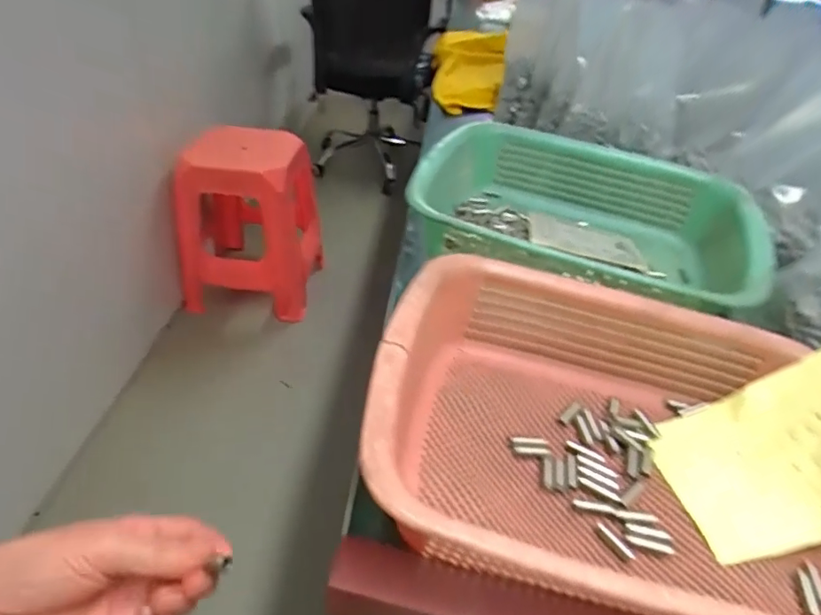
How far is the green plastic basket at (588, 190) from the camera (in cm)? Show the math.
Edge pixels: (407, 183), (774, 249)
True span ≈ 35.6 cm
Span in the image = √((774 − 407)² + (249 − 183)²) = 373 px
Focal length ≈ 530 px
Distance = focal length × true span ÷ span in the image = 530 × 35.6 ÷ 373 = 50.6 cm
